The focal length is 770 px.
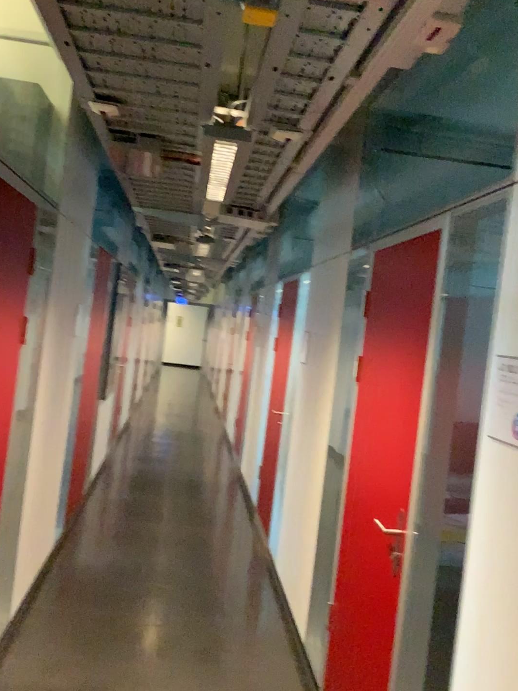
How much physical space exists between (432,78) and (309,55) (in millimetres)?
2508

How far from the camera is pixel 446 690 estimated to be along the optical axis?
2027 millimetres

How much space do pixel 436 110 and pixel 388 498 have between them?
233 cm

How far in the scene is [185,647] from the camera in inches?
157

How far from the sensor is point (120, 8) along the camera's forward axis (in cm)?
165

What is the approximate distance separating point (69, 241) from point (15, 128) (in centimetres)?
84

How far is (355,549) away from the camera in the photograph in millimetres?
2959

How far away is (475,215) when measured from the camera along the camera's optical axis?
2217mm

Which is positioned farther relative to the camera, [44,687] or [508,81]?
[508,81]

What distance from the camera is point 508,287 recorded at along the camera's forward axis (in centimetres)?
189

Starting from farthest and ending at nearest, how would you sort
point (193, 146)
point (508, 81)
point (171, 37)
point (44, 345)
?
point (44, 345), point (508, 81), point (193, 146), point (171, 37)

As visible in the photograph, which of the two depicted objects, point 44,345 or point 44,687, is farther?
point 44,345

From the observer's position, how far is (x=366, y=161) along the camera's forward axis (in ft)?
13.9

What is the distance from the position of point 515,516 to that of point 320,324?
8.84ft

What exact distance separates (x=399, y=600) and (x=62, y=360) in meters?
2.82

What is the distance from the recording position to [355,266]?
3.97m

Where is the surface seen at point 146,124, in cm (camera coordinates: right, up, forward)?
(-38, 75, 261)

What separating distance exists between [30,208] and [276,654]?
2.54 meters

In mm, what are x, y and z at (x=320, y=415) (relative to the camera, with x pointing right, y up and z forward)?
(329, -375, 4167)

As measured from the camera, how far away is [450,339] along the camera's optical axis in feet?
8.23

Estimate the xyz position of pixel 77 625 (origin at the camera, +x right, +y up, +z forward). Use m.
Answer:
(-0.95, -1.46, 4.10)

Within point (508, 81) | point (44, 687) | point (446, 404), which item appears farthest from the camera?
point (508, 81)
